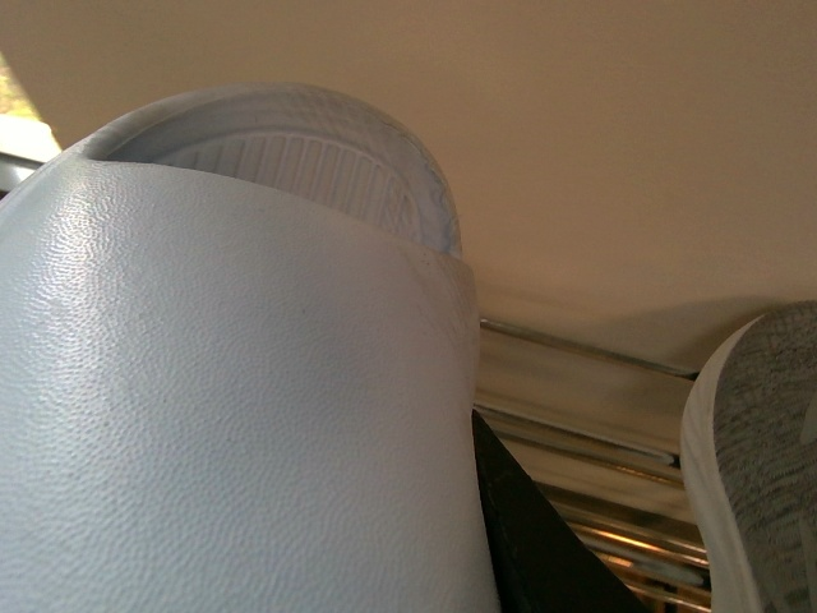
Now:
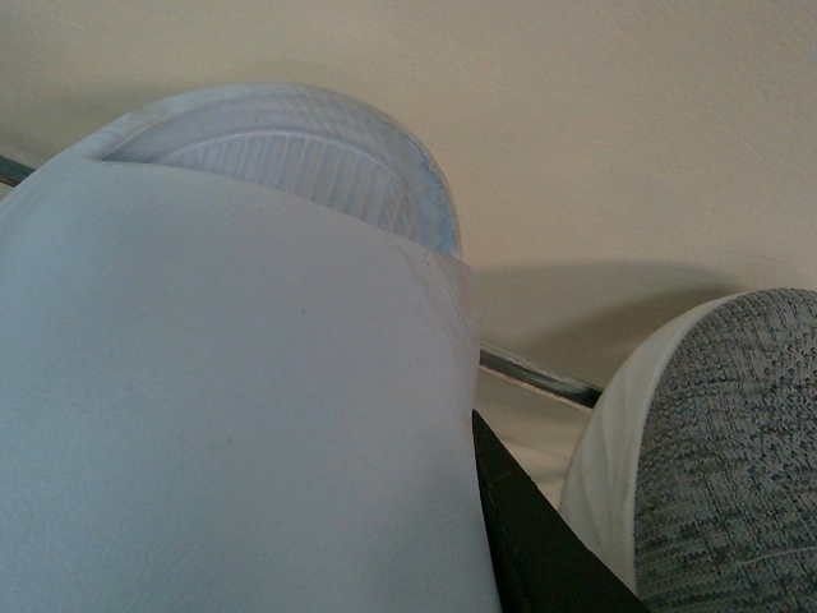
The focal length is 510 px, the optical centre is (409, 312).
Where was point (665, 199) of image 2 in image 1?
[726, 262]
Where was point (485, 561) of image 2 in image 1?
on the gripper
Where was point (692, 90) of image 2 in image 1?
[714, 212]
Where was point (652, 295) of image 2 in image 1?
[747, 317]
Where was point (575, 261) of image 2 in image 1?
[685, 303]
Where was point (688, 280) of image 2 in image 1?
[766, 304]
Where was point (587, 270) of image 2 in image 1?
[696, 307]
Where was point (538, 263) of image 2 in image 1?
[662, 308]
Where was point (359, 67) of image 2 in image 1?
[541, 232]
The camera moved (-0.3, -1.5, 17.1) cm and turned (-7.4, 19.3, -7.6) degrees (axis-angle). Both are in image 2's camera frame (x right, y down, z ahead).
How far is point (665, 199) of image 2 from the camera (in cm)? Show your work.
Same point in image 1: (726, 262)
Lens distortion: small
Without the rotation = (726, 262) rotated by (7.4, -19.3, 7.6) degrees = (533, 232)
Parallax in x = 533 − 665 = -132 px
Pixels from centre = 533 − 409 = 124 px
Depth = (focal length × move right − pixels from centre × move ahead) / parallax = (510 × (-0.3) − 124 × 17.1) / (-132) = (-153 − 2120.4) / (-132) = -2273.4 / (-132) = 17.2 cm
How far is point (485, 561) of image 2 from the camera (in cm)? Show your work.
Same point in image 1: it moves with the camera, so can't triangulate
Depth ≈ 6.8 cm
